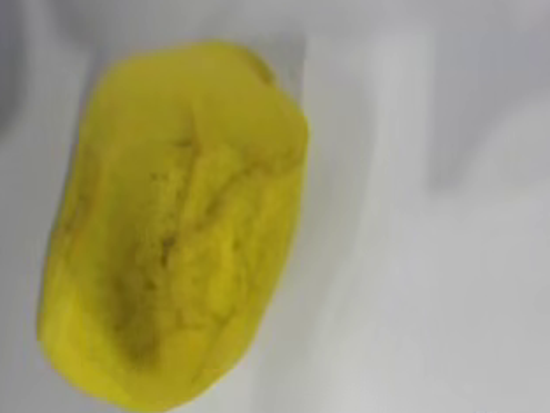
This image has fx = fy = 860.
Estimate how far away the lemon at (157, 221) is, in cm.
14.5
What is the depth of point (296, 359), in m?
0.187
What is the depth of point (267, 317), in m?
0.186
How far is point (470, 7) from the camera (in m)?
0.169
